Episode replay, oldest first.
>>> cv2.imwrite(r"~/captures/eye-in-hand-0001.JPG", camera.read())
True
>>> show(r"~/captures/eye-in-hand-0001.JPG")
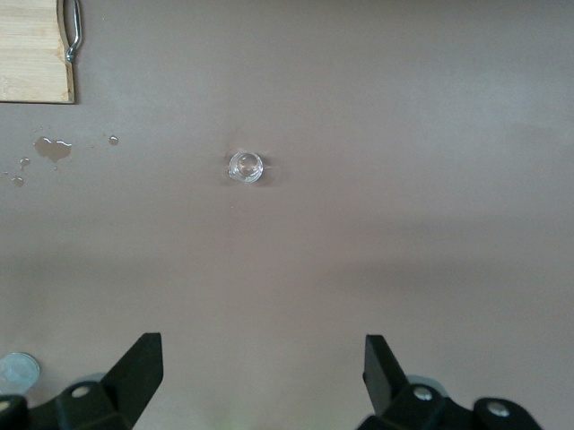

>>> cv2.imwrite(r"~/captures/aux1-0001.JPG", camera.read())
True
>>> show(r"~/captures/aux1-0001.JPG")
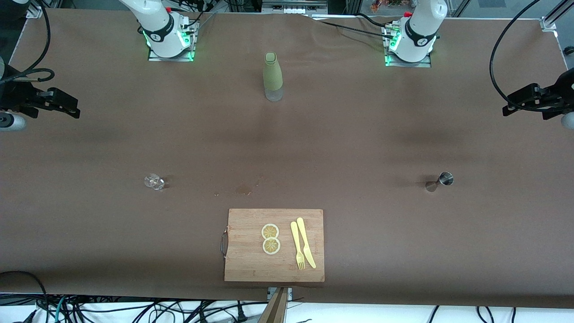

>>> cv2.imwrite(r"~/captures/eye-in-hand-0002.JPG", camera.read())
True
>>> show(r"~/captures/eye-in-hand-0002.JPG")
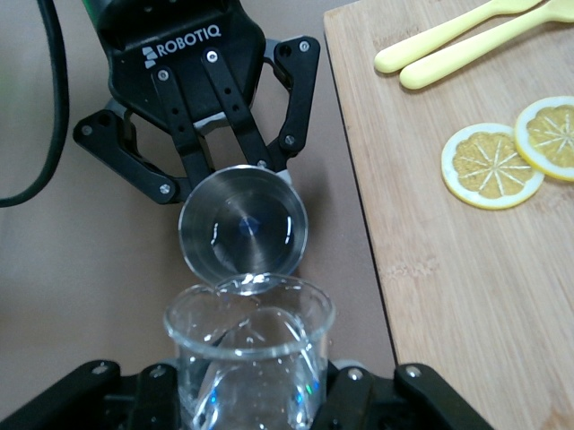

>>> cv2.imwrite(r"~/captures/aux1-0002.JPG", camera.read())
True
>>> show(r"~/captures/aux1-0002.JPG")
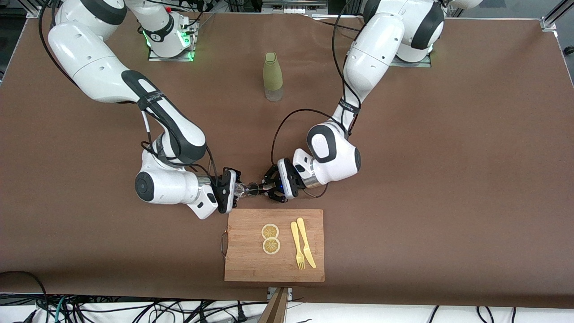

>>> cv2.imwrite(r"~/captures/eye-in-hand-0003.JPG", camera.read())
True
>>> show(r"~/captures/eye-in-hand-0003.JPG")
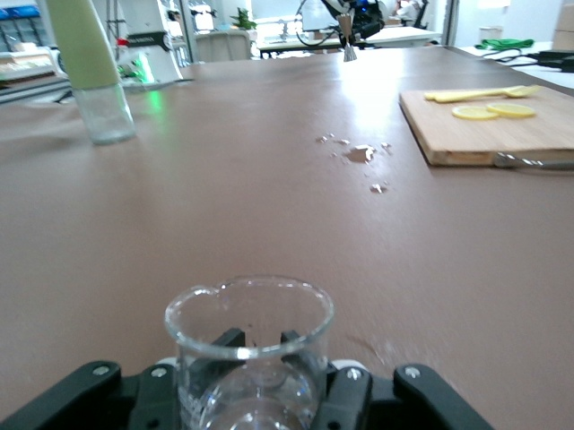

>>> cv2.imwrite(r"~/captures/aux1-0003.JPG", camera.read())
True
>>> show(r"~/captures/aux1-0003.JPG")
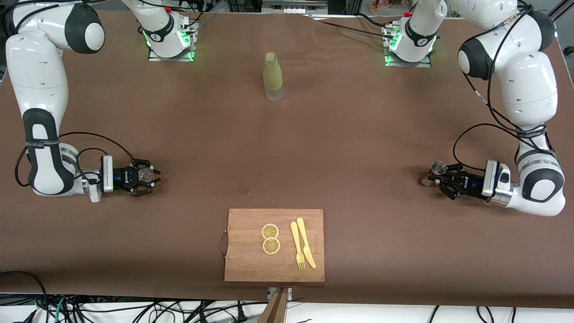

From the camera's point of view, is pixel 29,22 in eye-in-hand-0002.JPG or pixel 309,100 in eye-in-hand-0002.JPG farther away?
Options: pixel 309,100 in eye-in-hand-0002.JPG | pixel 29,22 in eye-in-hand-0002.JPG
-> pixel 29,22 in eye-in-hand-0002.JPG
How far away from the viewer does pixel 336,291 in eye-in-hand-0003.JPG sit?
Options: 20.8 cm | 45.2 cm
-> 20.8 cm
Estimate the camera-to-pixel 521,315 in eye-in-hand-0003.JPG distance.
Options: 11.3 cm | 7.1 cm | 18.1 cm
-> 18.1 cm
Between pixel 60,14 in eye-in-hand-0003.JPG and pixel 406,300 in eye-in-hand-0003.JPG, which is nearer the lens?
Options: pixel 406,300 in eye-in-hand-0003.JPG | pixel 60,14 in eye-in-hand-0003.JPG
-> pixel 406,300 in eye-in-hand-0003.JPG
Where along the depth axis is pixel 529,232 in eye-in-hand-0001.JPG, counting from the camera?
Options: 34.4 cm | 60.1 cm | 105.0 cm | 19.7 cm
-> 60.1 cm
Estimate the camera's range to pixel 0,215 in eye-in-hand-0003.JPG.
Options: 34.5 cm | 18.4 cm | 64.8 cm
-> 34.5 cm
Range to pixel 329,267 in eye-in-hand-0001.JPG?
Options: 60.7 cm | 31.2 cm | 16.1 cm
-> 60.7 cm
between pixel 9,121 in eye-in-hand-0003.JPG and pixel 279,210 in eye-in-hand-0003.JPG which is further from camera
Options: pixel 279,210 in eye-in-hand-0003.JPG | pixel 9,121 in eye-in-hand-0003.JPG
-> pixel 9,121 in eye-in-hand-0003.JPG
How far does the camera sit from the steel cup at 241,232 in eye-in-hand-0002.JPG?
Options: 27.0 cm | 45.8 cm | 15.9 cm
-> 15.9 cm
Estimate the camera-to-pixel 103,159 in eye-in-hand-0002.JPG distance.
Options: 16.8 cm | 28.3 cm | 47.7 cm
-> 16.8 cm
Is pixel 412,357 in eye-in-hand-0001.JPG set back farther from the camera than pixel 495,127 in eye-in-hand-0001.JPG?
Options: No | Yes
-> Yes
